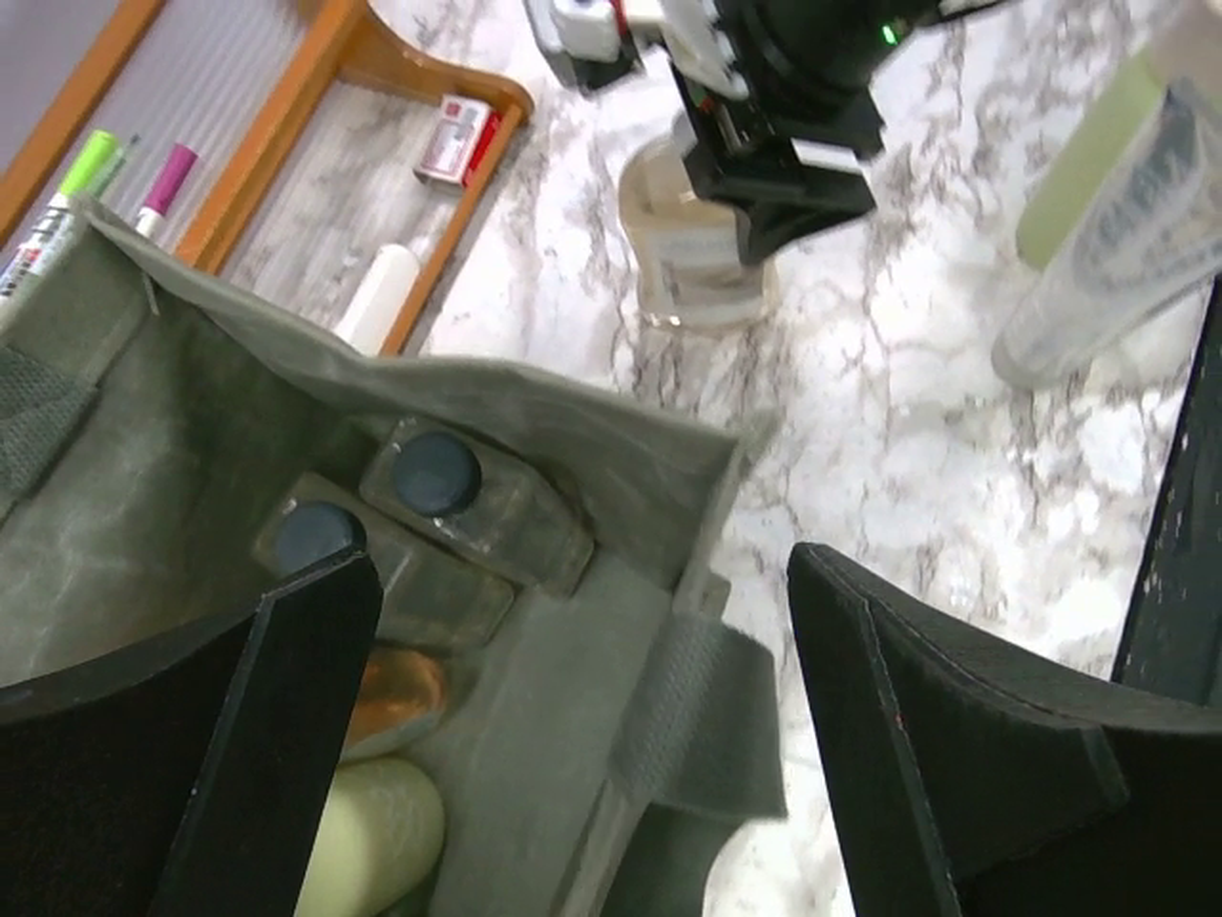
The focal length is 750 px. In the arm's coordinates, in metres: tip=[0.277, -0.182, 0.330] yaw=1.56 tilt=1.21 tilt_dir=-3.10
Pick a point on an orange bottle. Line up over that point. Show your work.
Orange bottle: pixel (390, 698)
Spot straight below the gripper: (681, 668)
Offset right in the image ~ -0.140 m
Offset up in the image ~ -0.018 m
Image right, in the arm's axes = (cos(yaw), sin(yaw)) = (cos(1.56), sin(1.56)) = (0.011, 1.000)
Image up, in the arm's axes = (-sin(yaw), cos(yaw)) = (-1.000, 0.011)
Move = offset right * image right + offset up * image up = -0.140 * (0.011, 1.000) + (-0.018) * (-1.000, 0.011) = (0.016, -0.140) m
Goal = tip + move = (0.277, -0.182) + (0.016, -0.140) = (0.293, -0.322) m
Length of the move = sqrt(0.016**2 + (-0.140)**2) = 0.141 m
Lined up already (within 0.02 m)? 0.141 >= 0.02, so no
